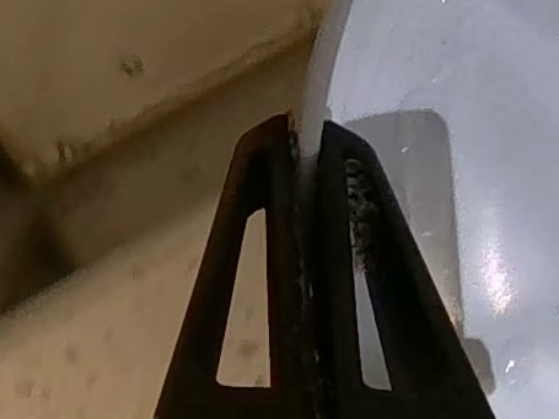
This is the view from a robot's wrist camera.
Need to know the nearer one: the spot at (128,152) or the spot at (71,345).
the spot at (71,345)
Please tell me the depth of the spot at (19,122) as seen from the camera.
33.9 centimetres
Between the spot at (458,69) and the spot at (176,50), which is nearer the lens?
the spot at (458,69)
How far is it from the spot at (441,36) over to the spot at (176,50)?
23.8 centimetres
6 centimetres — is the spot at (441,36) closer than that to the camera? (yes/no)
no
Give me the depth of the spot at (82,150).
34.7 centimetres
